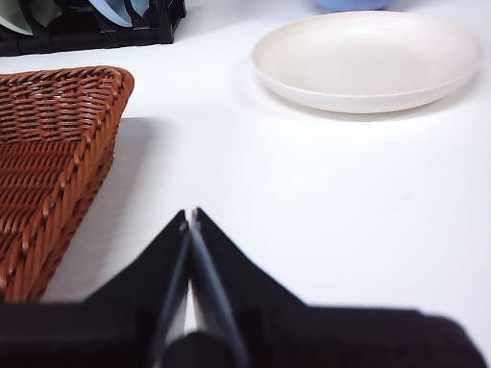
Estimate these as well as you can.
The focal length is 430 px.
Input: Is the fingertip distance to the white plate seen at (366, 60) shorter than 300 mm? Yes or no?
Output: No
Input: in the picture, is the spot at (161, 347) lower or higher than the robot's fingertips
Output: Lower
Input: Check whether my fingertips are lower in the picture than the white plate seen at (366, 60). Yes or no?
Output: Yes
